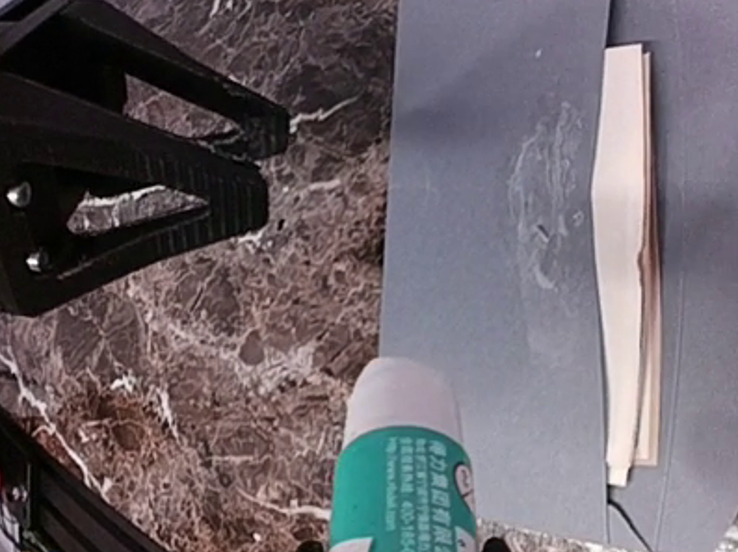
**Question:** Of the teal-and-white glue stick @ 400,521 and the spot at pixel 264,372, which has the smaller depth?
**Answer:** The teal-and-white glue stick @ 400,521

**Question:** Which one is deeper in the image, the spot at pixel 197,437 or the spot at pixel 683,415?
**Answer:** The spot at pixel 197,437

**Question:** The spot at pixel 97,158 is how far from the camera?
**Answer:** 138mm

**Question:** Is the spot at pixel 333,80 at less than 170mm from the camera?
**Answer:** No

